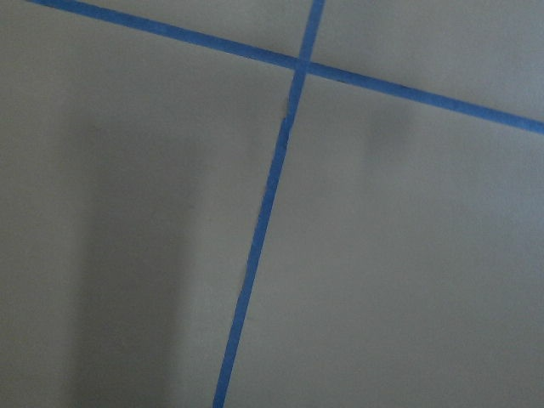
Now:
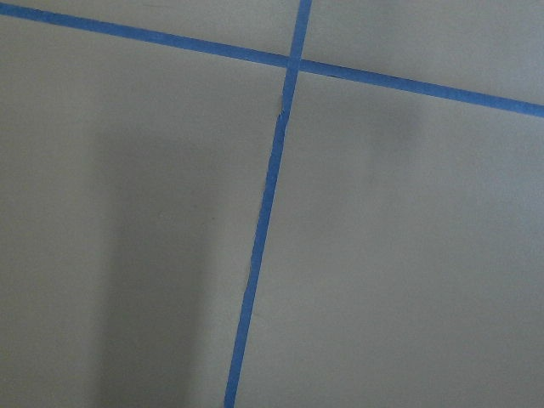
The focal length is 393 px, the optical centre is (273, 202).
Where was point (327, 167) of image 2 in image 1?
[330, 174]
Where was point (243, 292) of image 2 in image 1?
[237, 296]
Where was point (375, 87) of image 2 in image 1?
[383, 95]
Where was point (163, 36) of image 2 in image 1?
[167, 28]
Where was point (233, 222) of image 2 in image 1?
[231, 225]
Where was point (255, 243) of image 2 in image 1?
[252, 247]
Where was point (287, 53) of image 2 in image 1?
[296, 55]
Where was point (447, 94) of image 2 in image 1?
[454, 107]
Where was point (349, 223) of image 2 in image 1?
[348, 232]
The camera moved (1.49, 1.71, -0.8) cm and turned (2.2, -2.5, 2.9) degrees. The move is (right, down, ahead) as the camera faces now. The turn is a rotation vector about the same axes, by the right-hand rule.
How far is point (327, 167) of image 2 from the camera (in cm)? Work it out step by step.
Same point in image 1: (330, 174)
Lens distortion: small
With the camera's turn undone = (330, 174) rotated by (-2.2, 2.5, -2.9) degrees = (346, 186)
Parallax in x = 346 - 327 = 19 px
Pixels from centre = 346 - 273 = 73 px
Depth = (focal length * move right - pixels from centre * move ahead) / parallax = (393 * 1.49 - 73 * (-0.8)) / 19 = (585.57 - (-58.4)) / 19 = 643.97 / 19 = 33.9 cm
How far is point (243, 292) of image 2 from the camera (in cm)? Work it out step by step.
Same point in image 1: (237, 296)
Lens distortion: small
With the camera's turn undone = (237, 296) rotated by (-2.2, 2.5, -2.9) degrees = (259, 313)
Parallax in y = 313 - 292 = 21 px
Pixels from centre = 313 - 202 = 111 px
Depth = (focal length * move down - pixels from centre * move ahead) / parallax = (393 * 1.71 - 111 * (-0.8)) / 21 = (672.03 - (-88.8)) / 21 = 760.83 / 21 = 36.2 cm
